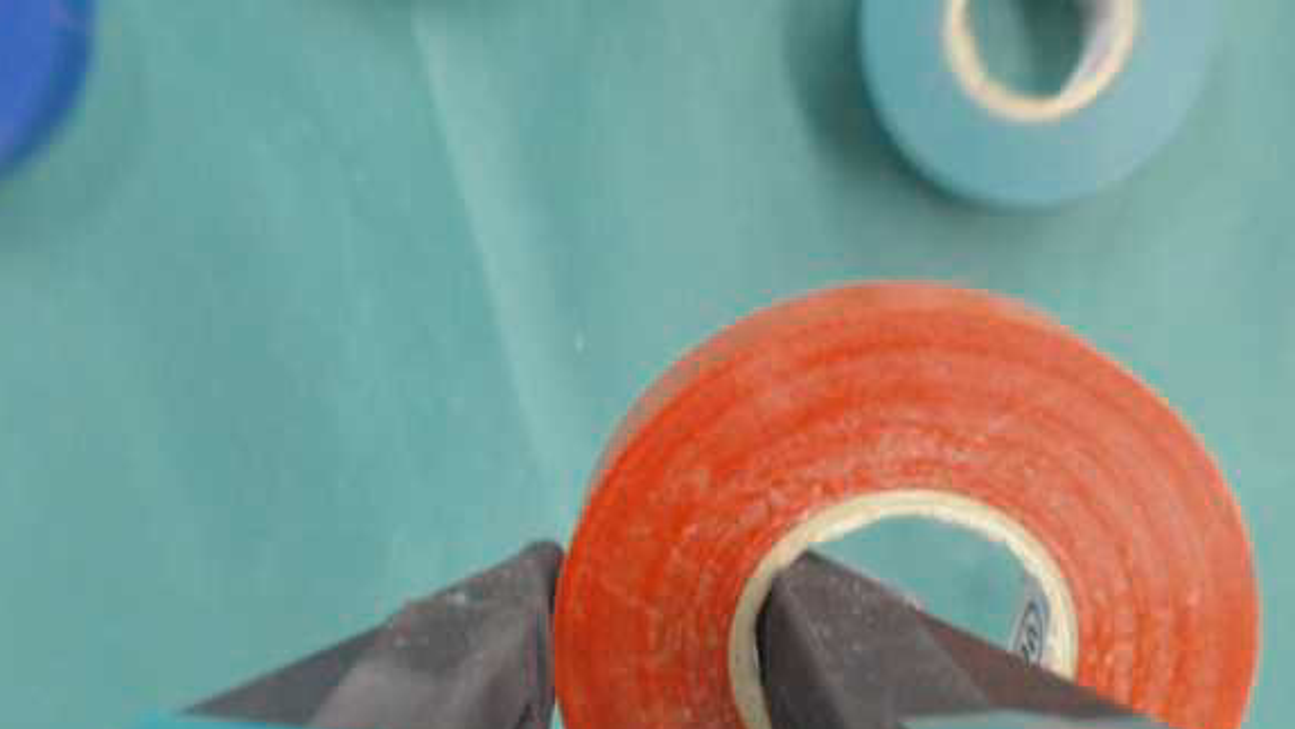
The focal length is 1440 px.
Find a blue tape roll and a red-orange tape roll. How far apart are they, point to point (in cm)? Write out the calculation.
Blue tape roll: at (1002, 147), depth ≈ 29.6 cm
Red-orange tape roll: at (1081, 472), depth ≈ 13.0 cm
Difference in the image plane ≈ 8.1 cm
Depth difference = 29.6 - 13.0 = 16.6 cm
Straight-line distance = √(difference in the image plane² + depth difference²) = √(8.1² + 16.6²) = 18.5 cm
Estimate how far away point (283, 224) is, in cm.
31.1
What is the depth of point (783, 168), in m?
0.311
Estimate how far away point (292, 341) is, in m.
0.315
